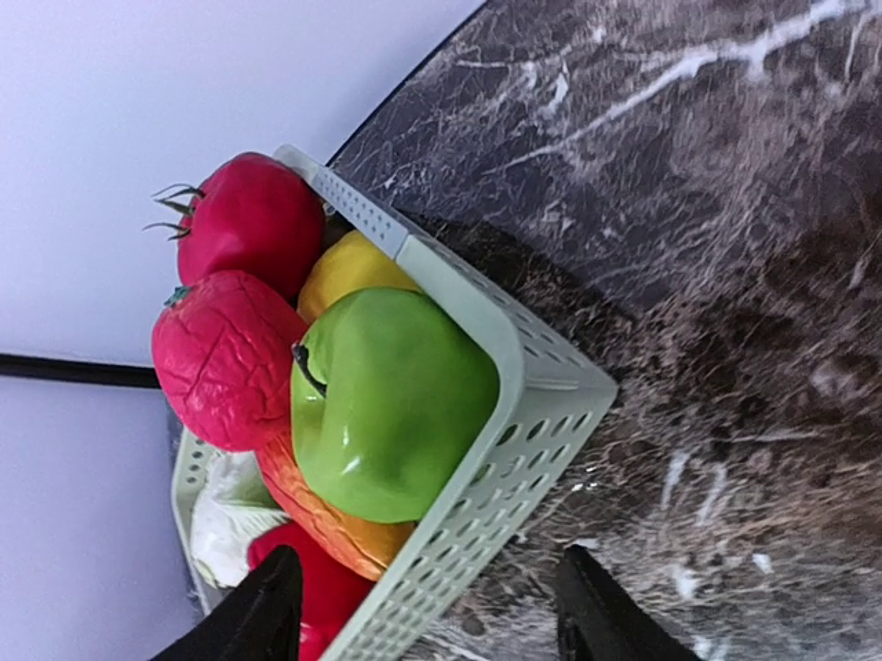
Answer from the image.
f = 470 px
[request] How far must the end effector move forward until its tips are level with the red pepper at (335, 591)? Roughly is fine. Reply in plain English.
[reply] It's 0.05 m.
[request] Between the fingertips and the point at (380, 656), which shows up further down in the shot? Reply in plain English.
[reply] In the shot, the point at (380, 656) appears further down.
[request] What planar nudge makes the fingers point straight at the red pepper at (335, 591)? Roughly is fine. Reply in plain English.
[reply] Move 0.04 m to the left and 0.09 m down.
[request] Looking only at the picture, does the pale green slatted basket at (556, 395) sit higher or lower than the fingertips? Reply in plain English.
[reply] The pale green slatted basket at (556, 395) is higher in the picture.
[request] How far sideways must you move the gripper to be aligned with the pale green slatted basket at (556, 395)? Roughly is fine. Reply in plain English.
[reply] 0.04 m to the right, approximately.
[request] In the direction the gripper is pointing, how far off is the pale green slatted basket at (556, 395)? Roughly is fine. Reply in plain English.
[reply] Something like 0.05 m.
